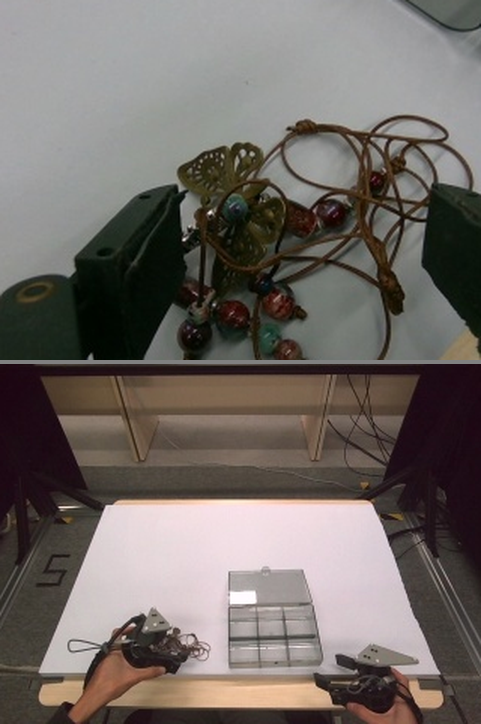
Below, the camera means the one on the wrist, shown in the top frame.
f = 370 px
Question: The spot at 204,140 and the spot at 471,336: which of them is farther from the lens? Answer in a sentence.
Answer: It's the spot at 204,140.

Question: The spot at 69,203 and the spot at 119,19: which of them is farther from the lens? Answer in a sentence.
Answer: It's the spot at 119,19.

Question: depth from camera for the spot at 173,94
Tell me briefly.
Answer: Depth: 15 cm.

